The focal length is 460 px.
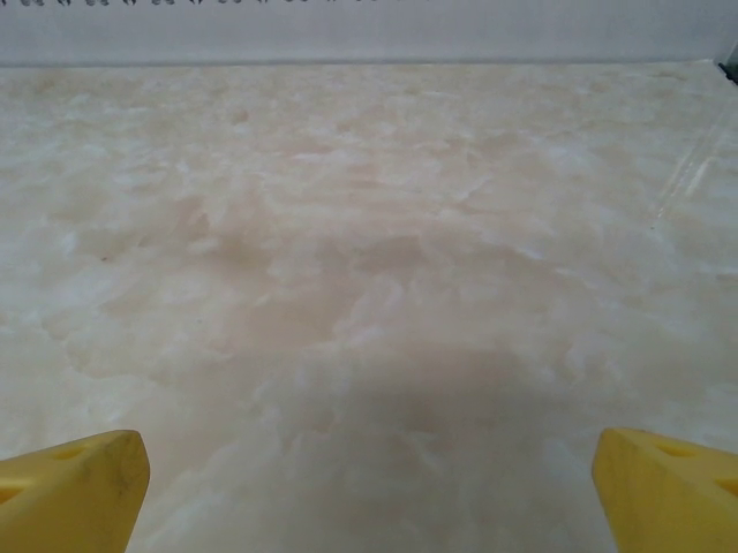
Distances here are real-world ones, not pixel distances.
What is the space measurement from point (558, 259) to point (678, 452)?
169 millimetres

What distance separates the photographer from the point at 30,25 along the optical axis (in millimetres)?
413

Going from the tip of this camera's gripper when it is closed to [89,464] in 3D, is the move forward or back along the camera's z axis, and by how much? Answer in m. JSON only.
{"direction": "back", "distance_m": 0.017}

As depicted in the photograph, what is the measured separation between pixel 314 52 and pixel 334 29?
2.7cm

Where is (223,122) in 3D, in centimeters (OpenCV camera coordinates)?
(-10.7, -11.6, 33.0)

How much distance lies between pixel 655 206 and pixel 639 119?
0.317 feet

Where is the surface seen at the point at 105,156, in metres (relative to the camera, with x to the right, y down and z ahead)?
(-0.181, -0.086, 0.309)

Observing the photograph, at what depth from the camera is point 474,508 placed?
161 millimetres

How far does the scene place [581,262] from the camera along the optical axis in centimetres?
23.4

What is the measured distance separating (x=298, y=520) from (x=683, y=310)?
19.5 cm

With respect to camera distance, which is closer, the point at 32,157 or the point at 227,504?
the point at 227,504

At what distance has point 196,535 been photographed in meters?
0.158

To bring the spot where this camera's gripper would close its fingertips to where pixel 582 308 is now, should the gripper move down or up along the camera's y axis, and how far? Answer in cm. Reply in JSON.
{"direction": "up", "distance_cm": 2.3}

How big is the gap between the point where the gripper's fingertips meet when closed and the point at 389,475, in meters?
0.085

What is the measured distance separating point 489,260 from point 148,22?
38.3cm

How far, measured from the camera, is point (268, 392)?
19.3cm

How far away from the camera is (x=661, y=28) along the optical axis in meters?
0.383

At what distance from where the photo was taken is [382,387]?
19.2 centimetres

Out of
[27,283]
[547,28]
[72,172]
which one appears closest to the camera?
[27,283]

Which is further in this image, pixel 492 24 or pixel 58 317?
pixel 492 24

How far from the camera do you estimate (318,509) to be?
162 millimetres

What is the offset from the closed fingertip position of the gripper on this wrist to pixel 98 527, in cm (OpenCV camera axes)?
(-4.8, 0.8, -1.5)

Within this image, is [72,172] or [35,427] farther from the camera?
[72,172]

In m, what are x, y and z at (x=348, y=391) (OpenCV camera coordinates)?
(-0.009, 0.046, 0.192)

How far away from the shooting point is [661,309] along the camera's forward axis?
21.3 cm

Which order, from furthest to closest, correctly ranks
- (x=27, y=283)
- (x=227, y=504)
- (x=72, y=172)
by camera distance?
(x=72, y=172)
(x=27, y=283)
(x=227, y=504)

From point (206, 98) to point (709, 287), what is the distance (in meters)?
0.356
